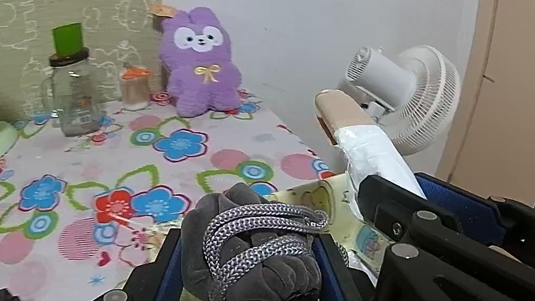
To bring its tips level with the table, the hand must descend 15.0 cm.
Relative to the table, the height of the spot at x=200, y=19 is 15.5 cm.
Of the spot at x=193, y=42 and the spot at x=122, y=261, the spot at x=122, y=261 is lower.
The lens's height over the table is 24.9 cm.
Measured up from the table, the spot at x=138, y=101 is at 1.6 cm.
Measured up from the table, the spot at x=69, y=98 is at 7.3 cm.
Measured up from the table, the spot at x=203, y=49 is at 11.0 cm.
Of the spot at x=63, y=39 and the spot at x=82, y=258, the spot at x=63, y=39 is higher.
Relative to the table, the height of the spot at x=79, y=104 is 5.8 cm.
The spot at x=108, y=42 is 12.4 cm above the table.
